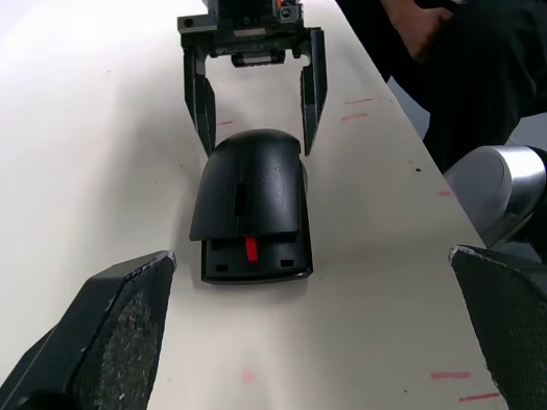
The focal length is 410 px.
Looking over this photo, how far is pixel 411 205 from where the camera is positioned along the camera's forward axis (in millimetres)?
245

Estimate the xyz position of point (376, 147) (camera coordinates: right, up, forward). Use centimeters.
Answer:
(7.2, 4.0, 28.7)

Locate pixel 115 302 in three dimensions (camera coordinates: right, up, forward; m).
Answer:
(-0.026, -0.016, 0.068)

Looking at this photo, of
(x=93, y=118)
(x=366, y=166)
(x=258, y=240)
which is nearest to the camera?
(x=258, y=240)

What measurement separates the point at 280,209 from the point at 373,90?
0.585 ft

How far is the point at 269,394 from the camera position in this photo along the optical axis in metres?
0.176

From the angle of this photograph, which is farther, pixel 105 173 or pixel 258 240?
pixel 105 173

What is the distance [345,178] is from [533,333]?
0.664 feet

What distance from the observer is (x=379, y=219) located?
24.1 cm

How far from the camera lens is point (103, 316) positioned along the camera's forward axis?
0.065 m

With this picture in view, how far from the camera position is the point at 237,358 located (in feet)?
0.629

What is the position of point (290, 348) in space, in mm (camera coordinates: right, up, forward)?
(8, -68, 191)

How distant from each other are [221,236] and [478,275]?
0.139 m

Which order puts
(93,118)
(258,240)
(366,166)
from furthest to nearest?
(93,118) > (366,166) > (258,240)

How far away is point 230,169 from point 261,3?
0.312ft

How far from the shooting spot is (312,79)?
0.248m

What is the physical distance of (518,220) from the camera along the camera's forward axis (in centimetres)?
40.2

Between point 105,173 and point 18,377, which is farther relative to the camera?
point 105,173

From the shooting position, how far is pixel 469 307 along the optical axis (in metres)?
0.095

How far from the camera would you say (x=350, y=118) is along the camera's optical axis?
0.317 m

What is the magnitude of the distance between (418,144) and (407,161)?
2.0 centimetres

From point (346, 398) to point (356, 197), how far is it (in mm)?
124
